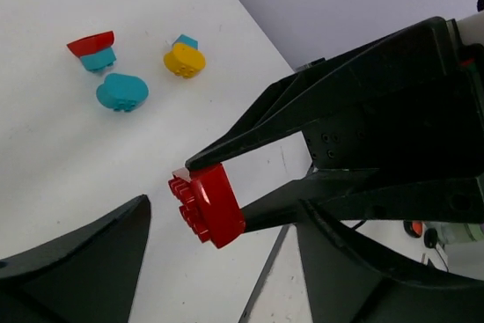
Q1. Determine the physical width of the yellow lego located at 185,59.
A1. 5.4 centimetres

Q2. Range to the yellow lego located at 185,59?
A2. 55.2 centimetres

